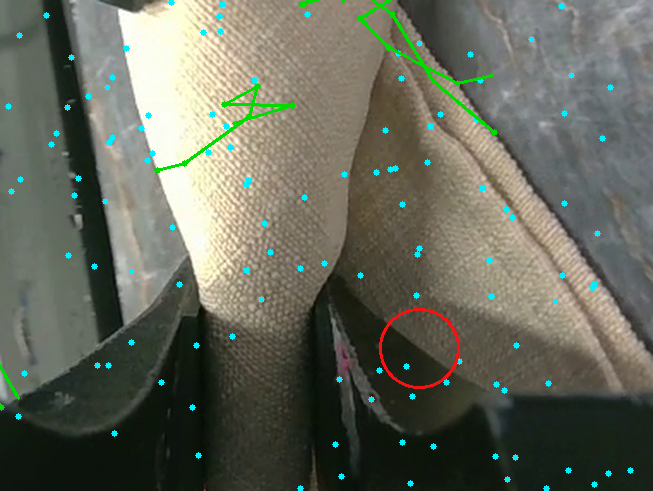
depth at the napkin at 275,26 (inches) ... 4.0
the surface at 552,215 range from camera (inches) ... 4.4
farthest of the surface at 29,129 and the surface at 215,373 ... surface at 29,129
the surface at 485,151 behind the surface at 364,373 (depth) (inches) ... 1.2
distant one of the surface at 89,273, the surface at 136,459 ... surface at 89,273
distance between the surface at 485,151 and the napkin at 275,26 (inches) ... 1.7
